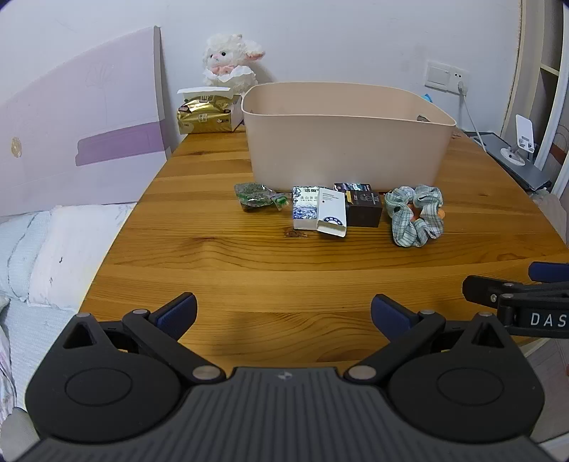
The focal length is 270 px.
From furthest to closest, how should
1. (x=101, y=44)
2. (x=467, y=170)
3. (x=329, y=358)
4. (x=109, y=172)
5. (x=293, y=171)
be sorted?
(x=109, y=172) > (x=101, y=44) > (x=467, y=170) > (x=293, y=171) > (x=329, y=358)

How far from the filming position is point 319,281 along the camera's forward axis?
25.6 centimetres

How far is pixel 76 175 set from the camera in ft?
2.32

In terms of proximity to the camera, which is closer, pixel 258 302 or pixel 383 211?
pixel 258 302

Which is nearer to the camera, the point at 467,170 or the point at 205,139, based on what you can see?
the point at 467,170

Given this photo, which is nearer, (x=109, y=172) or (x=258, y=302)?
(x=258, y=302)

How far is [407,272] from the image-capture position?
259 millimetres

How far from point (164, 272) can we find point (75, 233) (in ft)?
2.37

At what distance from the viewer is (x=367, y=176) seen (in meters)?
0.33

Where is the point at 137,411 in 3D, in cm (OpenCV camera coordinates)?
(-3.2, 3.9, 4.1)

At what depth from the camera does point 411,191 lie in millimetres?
299

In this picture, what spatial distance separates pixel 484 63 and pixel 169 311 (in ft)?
3.37

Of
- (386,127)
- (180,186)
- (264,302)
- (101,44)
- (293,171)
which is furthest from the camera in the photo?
(101,44)

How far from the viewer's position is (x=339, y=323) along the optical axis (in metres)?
0.22

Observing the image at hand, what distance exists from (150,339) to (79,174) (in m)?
0.96

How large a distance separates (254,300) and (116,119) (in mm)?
724

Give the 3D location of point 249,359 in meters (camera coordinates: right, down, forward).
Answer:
(-0.030, 0.104, 0.198)

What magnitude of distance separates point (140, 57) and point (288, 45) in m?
0.41

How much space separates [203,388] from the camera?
0.174ft

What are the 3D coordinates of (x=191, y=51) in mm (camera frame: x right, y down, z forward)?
(-265, -508, 590)

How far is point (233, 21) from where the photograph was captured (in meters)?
0.54

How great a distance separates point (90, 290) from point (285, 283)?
0.23 m

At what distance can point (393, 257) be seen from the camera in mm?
274
